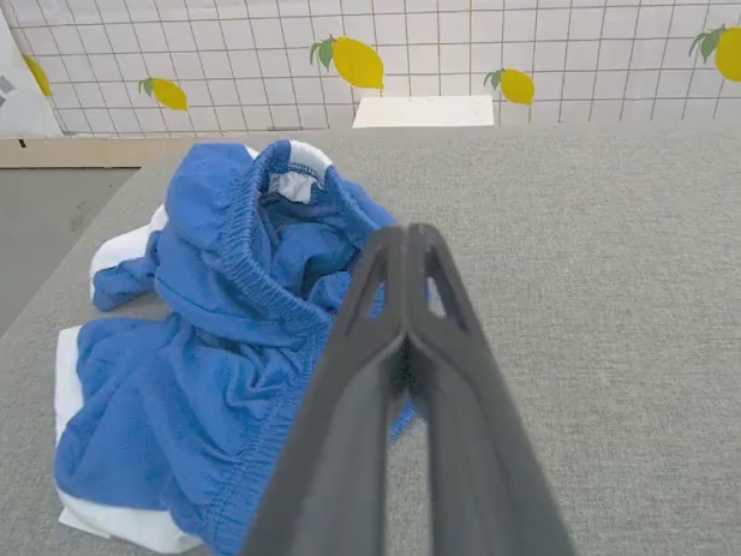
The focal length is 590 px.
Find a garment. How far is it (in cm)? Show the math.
Location: (179, 387)
Endpoints: (106, 533), (288, 142)
Apparent size = √((288 - 106)² + (533 - 142)²) = 431 px
True size ≈ 17.3 cm
Depth = focal length · true size / apparent size = 590 · 17.3 / 431 = 23.7 cm
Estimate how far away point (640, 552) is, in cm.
19.7
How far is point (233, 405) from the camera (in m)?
0.220
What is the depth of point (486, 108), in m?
0.907
